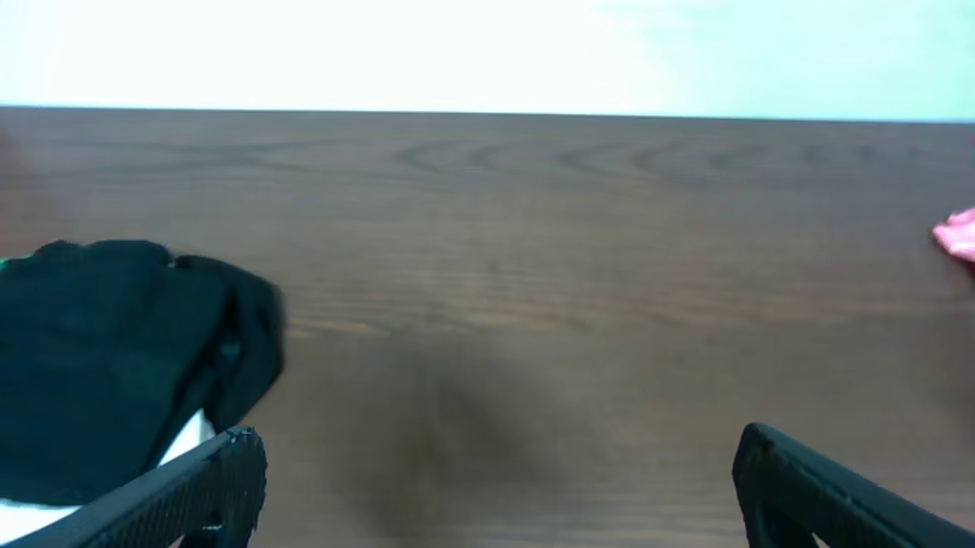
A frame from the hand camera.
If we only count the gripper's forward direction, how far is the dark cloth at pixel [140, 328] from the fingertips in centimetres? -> 18.8 cm.
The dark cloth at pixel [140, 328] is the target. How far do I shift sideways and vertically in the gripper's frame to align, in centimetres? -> Left 21.8 cm and down 9.2 cm.
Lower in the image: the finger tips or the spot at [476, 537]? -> The spot at [476, 537].
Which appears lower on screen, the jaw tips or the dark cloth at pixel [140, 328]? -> The jaw tips.
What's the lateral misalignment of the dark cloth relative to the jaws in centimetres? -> Left 21.8 cm.
